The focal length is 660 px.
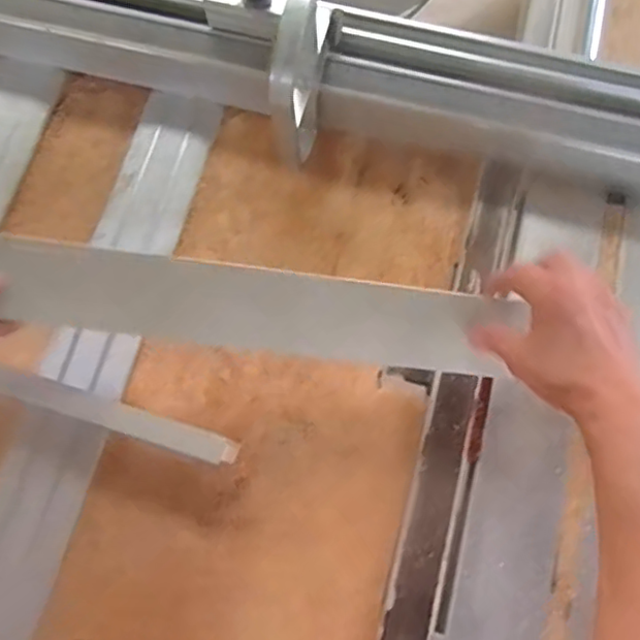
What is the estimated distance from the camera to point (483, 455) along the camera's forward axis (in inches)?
22.19

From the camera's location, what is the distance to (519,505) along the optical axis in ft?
1.790

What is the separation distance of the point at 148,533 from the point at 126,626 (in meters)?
0.071

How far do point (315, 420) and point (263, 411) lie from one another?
46 mm

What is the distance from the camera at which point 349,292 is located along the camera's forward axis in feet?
1.620

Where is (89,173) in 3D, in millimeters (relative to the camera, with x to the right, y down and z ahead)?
(-228, -146, 652)

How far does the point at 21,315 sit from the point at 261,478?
23.5 centimetres

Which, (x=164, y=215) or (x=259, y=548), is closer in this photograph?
(x=259, y=548)

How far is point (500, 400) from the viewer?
57.5 cm

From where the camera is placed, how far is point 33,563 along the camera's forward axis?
0.555 metres

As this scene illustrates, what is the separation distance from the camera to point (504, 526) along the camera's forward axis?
21.34 inches

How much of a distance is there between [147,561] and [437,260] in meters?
0.364

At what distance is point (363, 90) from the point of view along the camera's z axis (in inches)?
23.53

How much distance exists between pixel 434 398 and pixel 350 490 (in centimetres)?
10.6

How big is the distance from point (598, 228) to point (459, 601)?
1.164 ft

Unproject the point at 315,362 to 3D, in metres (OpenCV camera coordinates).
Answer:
(-0.004, 0.038, 0.598)

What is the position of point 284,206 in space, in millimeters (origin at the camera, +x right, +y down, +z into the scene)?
(-35, -112, 643)

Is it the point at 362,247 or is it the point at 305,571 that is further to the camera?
the point at 362,247

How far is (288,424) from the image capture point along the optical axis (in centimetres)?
58.6

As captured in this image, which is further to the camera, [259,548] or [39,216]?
[39,216]

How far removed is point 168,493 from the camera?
0.567 meters
